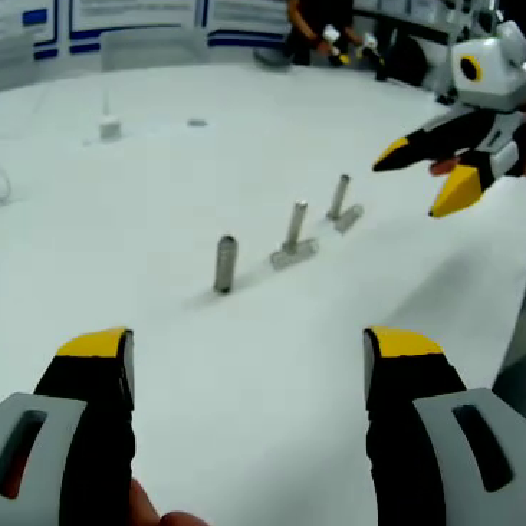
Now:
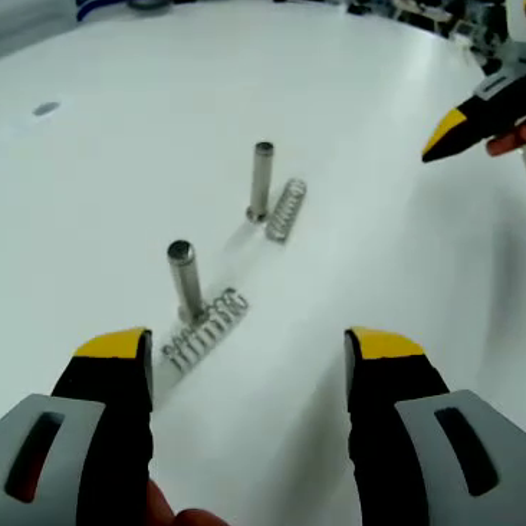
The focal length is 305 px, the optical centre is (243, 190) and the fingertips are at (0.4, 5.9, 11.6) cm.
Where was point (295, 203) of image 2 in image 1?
[353, 219]
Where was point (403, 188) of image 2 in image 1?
[436, 227]
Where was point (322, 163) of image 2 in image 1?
[383, 199]
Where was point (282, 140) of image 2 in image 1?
[357, 177]
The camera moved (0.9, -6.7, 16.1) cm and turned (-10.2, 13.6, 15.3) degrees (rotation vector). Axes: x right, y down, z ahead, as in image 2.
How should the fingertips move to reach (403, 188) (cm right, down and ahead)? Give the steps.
Match in image 1: (436, 227)
Lens distortion: too large to triangulate
Estimated depth ~ 24.3 cm
Right of the camera ~ 14.1 cm
Down from the camera ~ -0.1 cm
Offset = (right, down, depth) - fingertips = (14.1, -0.1, 24.3) - (0.4, 5.9, 11.6) = (13.7, -6.0, 12.7) cm
If I closed now, would that point be between the fingertips? no
